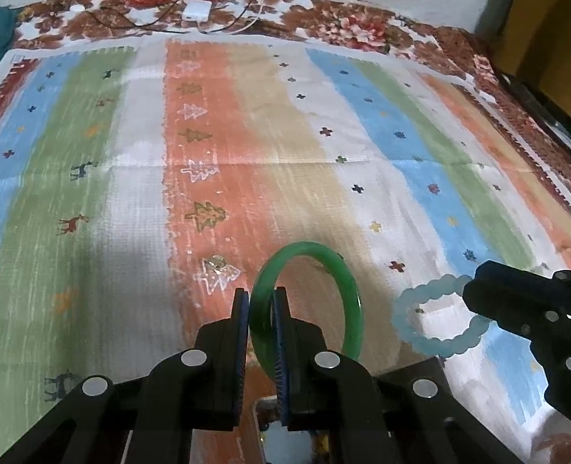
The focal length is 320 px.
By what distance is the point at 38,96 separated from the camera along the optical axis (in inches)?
15.13

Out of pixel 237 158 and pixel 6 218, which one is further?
pixel 237 158

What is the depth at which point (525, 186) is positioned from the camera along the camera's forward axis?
1.844 ft

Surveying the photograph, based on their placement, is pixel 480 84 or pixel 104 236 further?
pixel 480 84

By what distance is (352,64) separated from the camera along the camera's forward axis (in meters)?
0.677

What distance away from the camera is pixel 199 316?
255 millimetres

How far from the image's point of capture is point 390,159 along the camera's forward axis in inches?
18.11

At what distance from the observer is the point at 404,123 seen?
1.797 feet

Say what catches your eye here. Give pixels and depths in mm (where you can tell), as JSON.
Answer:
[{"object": "floral bedspread", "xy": [357, 25], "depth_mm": 826}, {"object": "green bangle", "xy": [349, 294]}, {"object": "striped cloth", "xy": [150, 201], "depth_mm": 316}, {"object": "white charger", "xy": [197, 11], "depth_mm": 679}]

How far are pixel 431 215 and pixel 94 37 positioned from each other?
784 millimetres

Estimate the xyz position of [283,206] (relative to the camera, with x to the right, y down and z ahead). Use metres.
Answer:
(-0.002, -0.028, 0.356)

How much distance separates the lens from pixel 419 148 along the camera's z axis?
1.661ft

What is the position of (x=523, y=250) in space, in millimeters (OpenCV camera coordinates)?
(397, 33, 419)

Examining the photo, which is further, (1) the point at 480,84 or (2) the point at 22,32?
(1) the point at 480,84

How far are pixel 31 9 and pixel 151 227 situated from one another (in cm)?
91.0

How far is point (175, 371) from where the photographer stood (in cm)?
7.2

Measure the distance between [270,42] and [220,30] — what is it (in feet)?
0.435

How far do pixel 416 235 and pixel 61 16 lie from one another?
0.972 m
